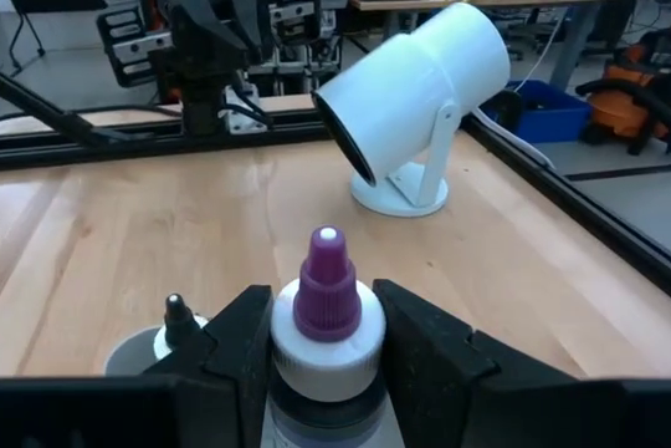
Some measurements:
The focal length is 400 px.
- Judging sizes from this photo as if everything were the same distance away, would you overestimate or underestimate the size of the white lamp relative to the cap @ (327, 306)?
(1) underestimate
(2) overestimate
- (1) underestimate
- If the true camera distance of the white lamp were mistakenly recorded as the distance of the cap @ (327, 306), would the recorded value for the cap @ (327, 306) be too low or too high?
(1) too low
(2) too high
- (2) too high
